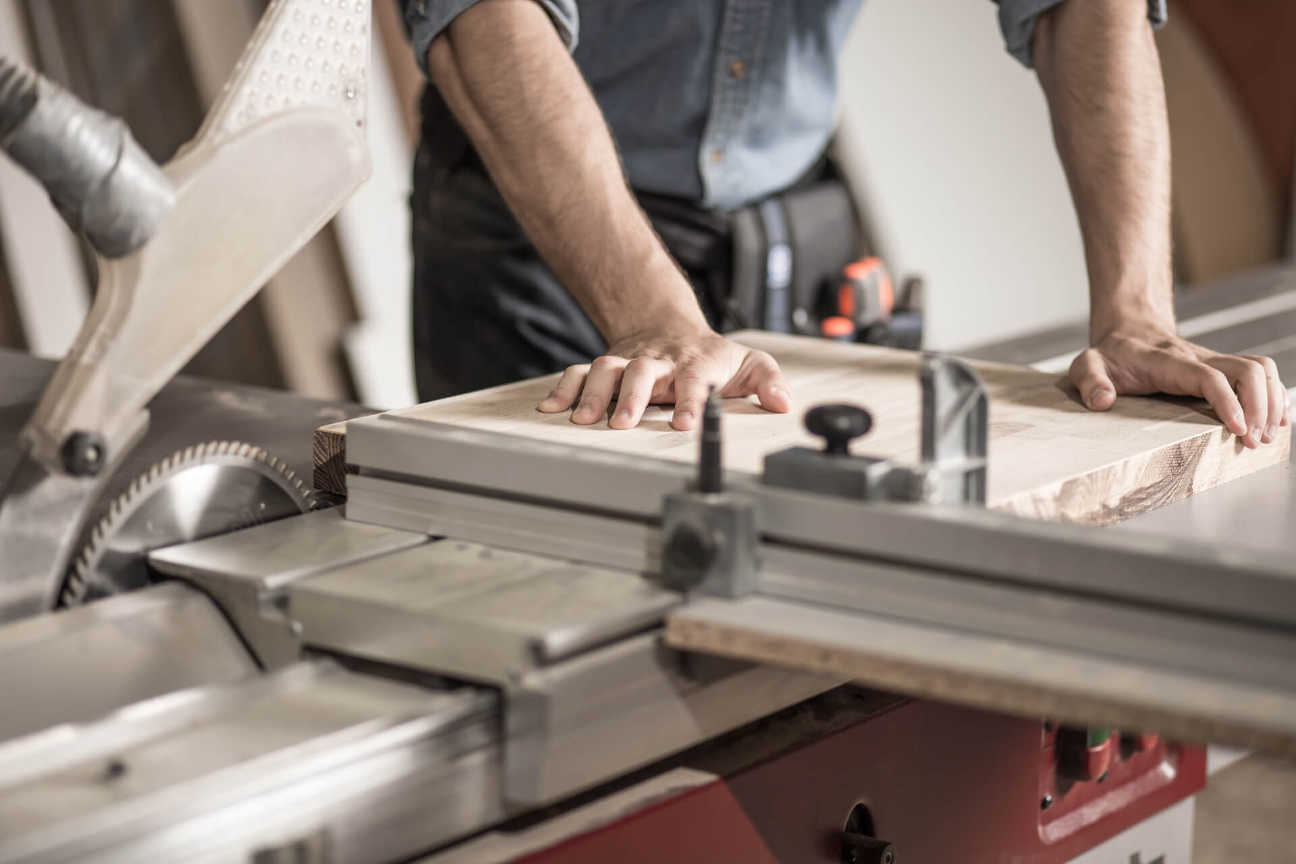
### The leather tool pouch or the circular saw blade, which one's closer?
the circular saw blade

### How far is the leather tool pouch at column 766, row 253 located from the circular saw blade at column 180, row 511? [feet]
3.2 ft

